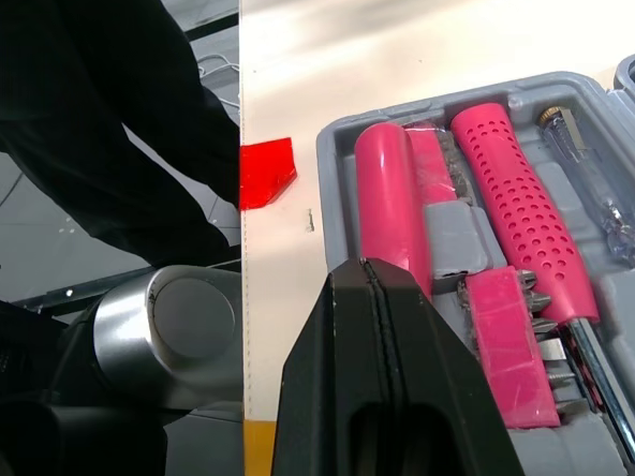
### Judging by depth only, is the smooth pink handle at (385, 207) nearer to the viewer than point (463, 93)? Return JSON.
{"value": true}

